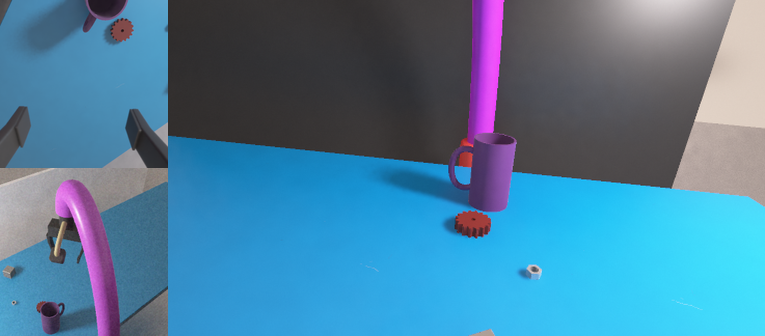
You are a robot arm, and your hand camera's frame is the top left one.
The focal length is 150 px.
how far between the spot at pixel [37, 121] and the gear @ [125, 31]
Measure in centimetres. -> roughly 38.6 cm
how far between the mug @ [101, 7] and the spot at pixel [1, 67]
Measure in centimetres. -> roughly 30.0 cm
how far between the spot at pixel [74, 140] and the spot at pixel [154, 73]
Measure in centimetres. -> roughly 35.4 cm
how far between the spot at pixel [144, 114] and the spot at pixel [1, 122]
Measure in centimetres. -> roughly 47.7 cm
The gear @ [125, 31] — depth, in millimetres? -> I'd estimate 355 mm.
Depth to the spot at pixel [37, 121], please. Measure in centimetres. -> Close to 51.0 cm.
